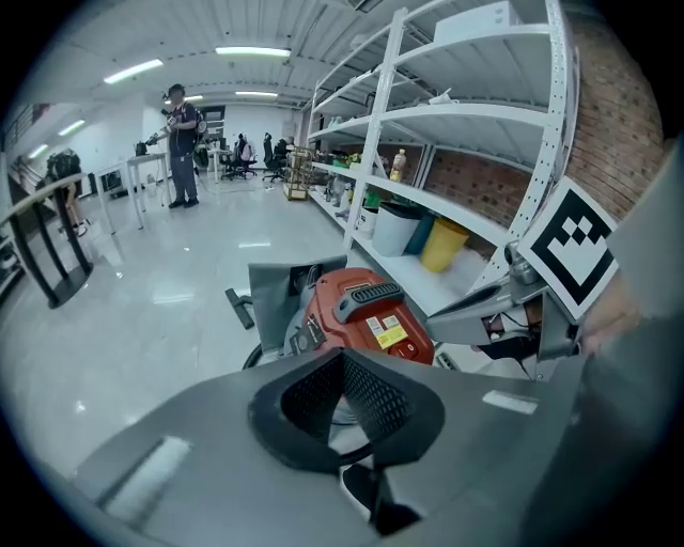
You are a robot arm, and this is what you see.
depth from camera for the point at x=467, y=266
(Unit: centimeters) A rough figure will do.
100cm
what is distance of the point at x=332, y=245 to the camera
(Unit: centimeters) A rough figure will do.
135cm
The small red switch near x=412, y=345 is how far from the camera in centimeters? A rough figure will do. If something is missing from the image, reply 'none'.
24cm
